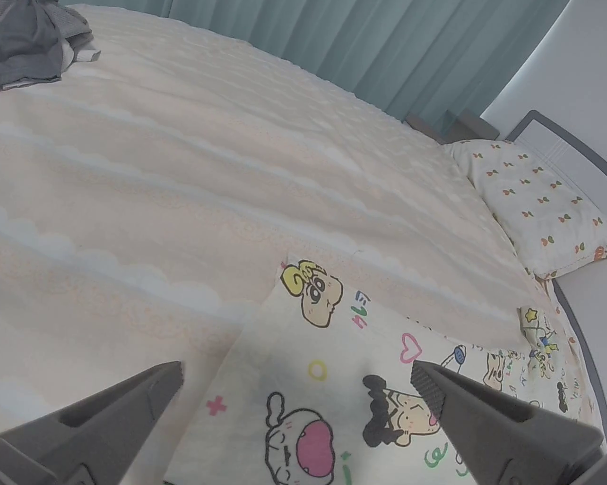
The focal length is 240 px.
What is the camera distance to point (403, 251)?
23.6 cm

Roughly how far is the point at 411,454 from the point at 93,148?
29.3 cm

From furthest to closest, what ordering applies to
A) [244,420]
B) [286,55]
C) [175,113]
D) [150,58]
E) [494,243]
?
[286,55], [494,243], [150,58], [175,113], [244,420]

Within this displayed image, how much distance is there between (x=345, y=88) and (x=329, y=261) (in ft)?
4.018

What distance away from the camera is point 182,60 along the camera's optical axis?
1.132 feet

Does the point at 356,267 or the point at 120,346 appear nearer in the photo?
the point at 120,346

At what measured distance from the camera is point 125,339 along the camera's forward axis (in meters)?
0.088

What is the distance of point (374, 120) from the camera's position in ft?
2.090

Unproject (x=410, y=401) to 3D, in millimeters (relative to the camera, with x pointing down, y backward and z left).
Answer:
(90, -117, -61)

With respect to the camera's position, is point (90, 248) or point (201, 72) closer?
point (90, 248)

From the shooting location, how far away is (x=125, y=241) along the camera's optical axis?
4.59 inches

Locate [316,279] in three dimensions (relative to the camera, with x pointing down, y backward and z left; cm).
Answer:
(2.2, -14.3, -0.8)

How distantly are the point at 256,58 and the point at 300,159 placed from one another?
543 mm

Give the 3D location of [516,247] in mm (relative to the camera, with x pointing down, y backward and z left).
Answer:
(11, -552, -592)

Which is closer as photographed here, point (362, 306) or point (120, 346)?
point (120, 346)

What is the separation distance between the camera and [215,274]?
0.129m

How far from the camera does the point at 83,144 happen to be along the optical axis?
0.143m

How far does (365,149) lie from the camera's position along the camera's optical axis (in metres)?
0.402

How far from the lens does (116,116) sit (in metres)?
0.181

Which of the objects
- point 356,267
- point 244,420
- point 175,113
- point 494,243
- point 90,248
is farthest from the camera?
point 494,243

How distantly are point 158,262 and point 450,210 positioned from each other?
45.9cm

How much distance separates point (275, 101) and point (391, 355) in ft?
1.291

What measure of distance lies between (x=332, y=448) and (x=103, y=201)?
7.30 inches
